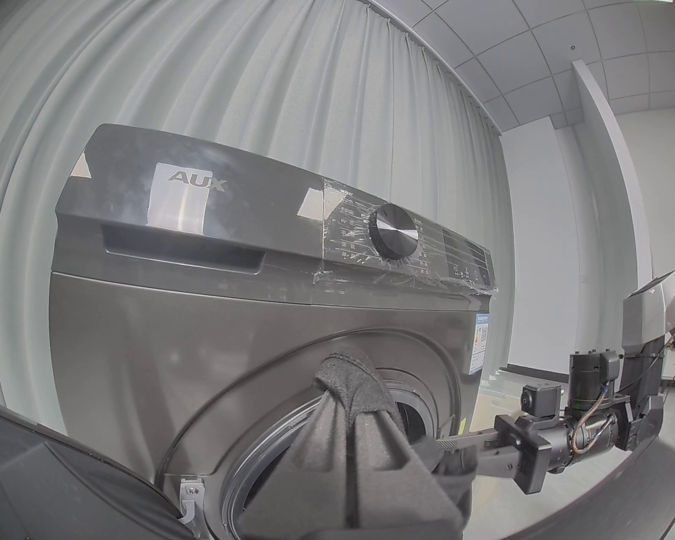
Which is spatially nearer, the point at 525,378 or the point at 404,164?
the point at 404,164

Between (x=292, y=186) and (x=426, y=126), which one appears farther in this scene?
(x=426, y=126)

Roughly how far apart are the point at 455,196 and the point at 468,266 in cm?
125.5

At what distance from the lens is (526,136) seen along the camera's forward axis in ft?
6.24

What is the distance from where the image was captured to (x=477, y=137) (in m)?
1.71

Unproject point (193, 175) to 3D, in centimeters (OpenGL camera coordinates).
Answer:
(-10.7, 7.0, -13.9)

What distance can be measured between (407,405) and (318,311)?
0.19m

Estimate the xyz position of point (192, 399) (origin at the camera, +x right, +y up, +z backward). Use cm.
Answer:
(-11.1, -9.8, -13.4)

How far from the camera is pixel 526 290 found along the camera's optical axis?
1851 millimetres

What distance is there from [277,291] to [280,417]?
0.388 feet

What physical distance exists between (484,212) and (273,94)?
1.74 m

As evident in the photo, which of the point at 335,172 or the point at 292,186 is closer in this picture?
the point at 292,186

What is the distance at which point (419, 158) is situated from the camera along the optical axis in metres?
1.12

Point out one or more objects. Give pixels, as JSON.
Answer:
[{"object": "garment", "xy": [344, 370]}]

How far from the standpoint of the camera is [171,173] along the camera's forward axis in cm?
13.0

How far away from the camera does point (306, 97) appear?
2.512 ft

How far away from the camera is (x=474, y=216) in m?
1.46

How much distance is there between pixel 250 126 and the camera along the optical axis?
0.63 m
